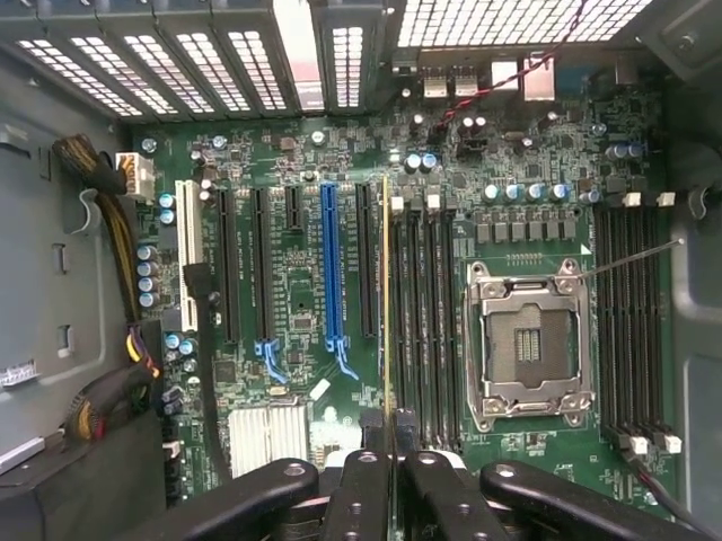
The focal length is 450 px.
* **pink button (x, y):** not found
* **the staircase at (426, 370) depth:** staircase not found
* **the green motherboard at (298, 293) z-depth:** 26.8 centimeters
